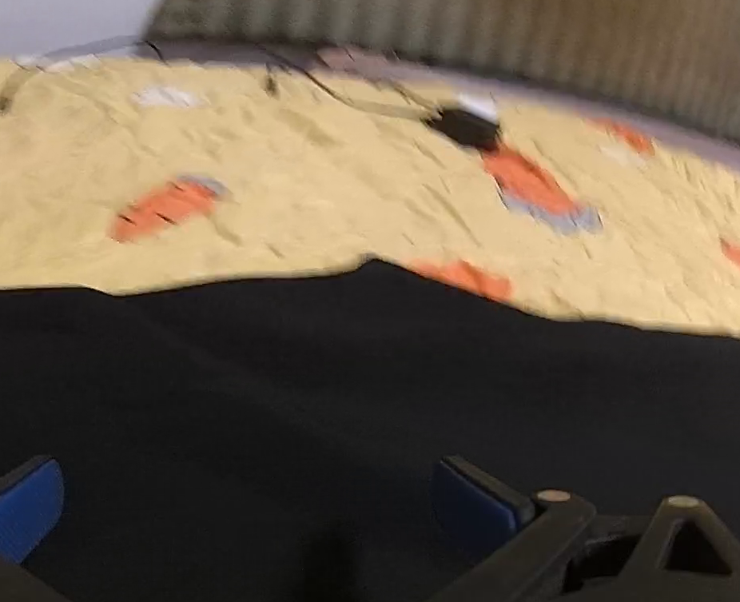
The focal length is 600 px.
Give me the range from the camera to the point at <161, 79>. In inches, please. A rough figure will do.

Somewhere near 23 inches.

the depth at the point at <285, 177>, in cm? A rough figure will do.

Roughly 43 centimeters from the viewpoint.

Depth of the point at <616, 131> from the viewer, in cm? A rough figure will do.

The camera is 88 centimeters from the point at <616, 131>.

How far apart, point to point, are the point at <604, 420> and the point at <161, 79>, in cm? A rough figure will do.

Straight line: 55 centimeters.

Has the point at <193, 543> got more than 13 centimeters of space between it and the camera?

Yes.

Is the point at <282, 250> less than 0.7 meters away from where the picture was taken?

Yes.

